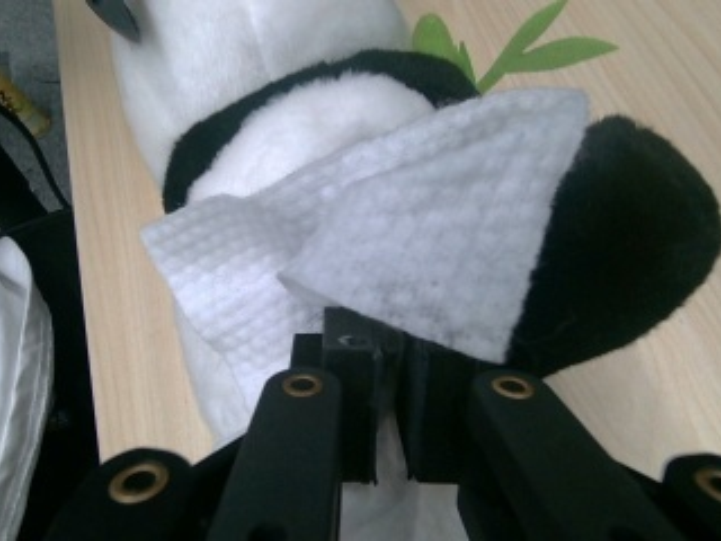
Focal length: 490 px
- point 323,294 camera depth: 11.5 centimeters.
- farther from camera (point 113,436 vs point 201,170): Point 113,436.
- camera-nearest of point 717,287 and point 336,422: Point 336,422.
- nearer of point 638,61 and point 677,364: Point 677,364.
- direct distance point 638,61–point 323,294: 27.2 centimeters.
